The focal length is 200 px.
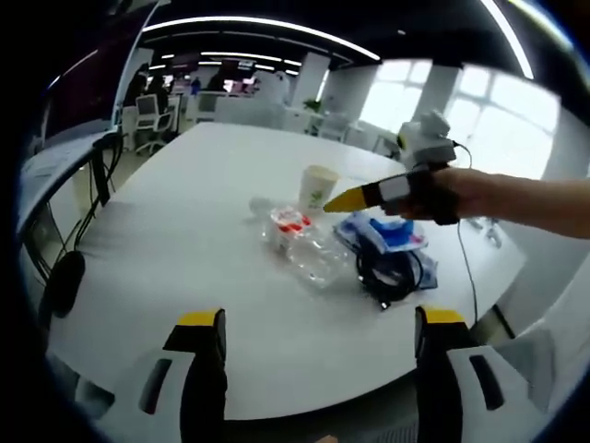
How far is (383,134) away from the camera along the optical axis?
3463mm

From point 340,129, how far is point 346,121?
18.8 centimetres

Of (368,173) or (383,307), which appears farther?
(368,173)

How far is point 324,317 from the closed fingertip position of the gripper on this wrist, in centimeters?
10.9

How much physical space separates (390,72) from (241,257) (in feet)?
15.84

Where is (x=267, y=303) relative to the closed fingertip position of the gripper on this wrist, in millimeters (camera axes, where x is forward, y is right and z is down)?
(86, -51, 37)

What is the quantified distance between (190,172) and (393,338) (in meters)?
0.52

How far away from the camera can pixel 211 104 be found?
6.306 feet

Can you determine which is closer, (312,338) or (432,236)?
(312,338)

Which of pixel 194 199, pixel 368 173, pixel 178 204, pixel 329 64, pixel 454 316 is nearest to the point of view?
pixel 454 316

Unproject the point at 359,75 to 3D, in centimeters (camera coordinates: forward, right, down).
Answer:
(411.7, 125.1, -421.5)

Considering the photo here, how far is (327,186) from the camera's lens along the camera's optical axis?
35.4 centimetres

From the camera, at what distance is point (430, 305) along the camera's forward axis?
0.887 feet

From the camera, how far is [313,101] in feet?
10.48

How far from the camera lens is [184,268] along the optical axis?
0.21 meters

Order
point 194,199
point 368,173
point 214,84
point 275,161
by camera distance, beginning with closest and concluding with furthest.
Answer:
point 194,199
point 275,161
point 368,173
point 214,84

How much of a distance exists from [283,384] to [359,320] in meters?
0.12

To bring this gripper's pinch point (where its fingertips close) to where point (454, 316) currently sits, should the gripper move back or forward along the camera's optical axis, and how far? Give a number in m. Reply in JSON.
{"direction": "back", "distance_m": 0.047}

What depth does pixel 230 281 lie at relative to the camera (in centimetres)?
21.6

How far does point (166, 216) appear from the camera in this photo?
0.26 m

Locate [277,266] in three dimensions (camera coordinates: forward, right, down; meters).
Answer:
(0.259, -0.050, 0.052)

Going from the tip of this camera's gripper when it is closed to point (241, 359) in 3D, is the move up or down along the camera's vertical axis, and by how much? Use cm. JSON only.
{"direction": "down", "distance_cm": 7.6}

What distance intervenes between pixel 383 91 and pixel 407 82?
2.561ft

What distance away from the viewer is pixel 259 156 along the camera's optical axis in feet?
1.89

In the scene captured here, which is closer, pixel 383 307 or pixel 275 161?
pixel 383 307

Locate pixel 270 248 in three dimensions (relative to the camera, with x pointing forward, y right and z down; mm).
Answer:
(282, -64, 31)

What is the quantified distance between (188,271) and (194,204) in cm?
15.4
